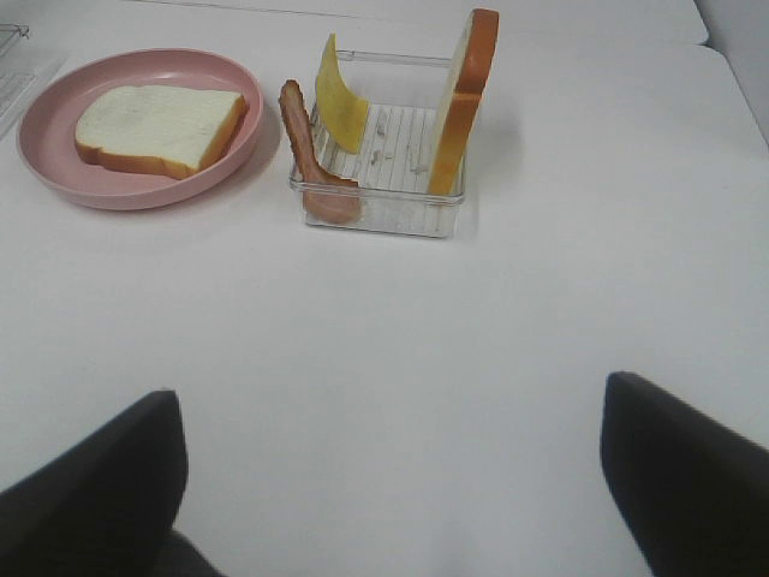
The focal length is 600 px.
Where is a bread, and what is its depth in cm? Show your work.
Location: (153, 129)
Endpoints: (77, 124), (231, 137)
Size in pixels = √((231 − 77)² + (137 − 124)²) = 155 px
True size ≈ 13.0 cm
Depth = focal length × true size ÷ size in pixels = 600 × 13.0 ÷ 155 = 50.3 cm
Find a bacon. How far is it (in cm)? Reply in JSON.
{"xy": [338, 209], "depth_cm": 46.5}
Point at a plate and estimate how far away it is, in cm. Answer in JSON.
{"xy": [46, 126], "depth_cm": 53.5}
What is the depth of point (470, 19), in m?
0.443
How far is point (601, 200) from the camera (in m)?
0.509
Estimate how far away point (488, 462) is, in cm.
36.3
